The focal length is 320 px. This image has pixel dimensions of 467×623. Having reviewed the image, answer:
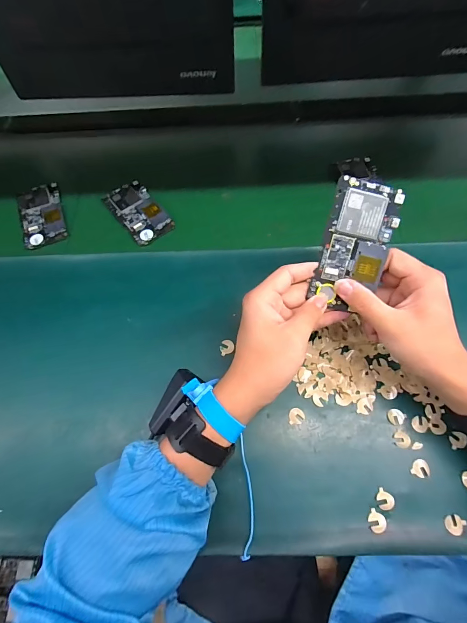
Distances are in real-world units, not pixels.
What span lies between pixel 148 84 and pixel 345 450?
0.704m

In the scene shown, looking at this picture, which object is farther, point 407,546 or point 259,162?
point 259,162

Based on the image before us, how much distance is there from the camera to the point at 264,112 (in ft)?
2.213

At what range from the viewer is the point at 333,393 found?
1.217ft

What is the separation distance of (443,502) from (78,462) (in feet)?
1.282

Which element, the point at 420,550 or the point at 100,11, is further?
the point at 100,11

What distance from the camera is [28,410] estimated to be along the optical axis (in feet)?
1.245

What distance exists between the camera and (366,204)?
303mm

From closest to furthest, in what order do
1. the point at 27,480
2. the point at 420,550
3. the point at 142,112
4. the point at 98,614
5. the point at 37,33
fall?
the point at 98,614 < the point at 420,550 < the point at 27,480 < the point at 37,33 < the point at 142,112

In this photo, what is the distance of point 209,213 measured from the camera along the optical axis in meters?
0.510

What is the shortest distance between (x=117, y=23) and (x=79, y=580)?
2.504ft

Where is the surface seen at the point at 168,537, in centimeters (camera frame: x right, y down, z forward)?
(-5.7, 19.5, 27.4)

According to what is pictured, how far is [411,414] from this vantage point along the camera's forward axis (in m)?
0.358

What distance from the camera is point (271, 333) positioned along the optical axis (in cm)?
28.1

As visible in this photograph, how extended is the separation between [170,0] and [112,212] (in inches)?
14.42

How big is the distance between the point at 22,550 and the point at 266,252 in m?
0.439

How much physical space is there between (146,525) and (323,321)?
246 millimetres

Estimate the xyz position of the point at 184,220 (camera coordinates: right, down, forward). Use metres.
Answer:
(-0.077, -0.143, 0.499)

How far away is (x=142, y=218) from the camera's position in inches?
19.62

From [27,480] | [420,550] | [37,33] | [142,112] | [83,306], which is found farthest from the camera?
[142,112]

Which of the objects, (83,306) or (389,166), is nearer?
(83,306)

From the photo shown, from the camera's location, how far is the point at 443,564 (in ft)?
1.423

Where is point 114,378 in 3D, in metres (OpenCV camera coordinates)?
(-0.149, 0.084, 0.397)
